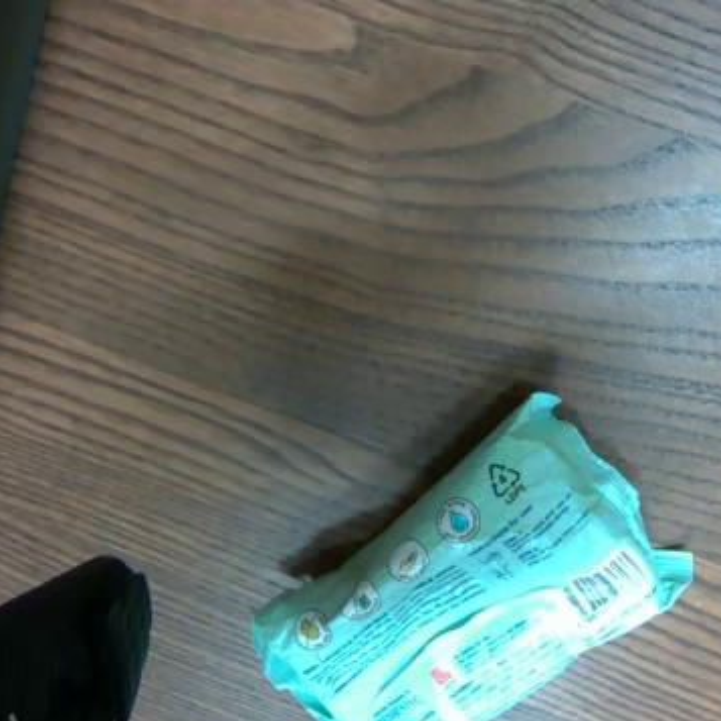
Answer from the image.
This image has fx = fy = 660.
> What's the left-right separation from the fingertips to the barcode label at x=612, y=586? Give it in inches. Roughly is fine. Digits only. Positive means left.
-2
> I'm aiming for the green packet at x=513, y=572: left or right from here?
right
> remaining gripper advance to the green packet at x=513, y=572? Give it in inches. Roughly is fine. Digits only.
3
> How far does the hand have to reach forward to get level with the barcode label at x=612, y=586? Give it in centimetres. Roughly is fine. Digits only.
8
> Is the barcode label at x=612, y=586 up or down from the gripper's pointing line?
down
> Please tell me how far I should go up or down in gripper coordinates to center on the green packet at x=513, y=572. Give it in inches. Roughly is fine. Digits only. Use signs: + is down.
3
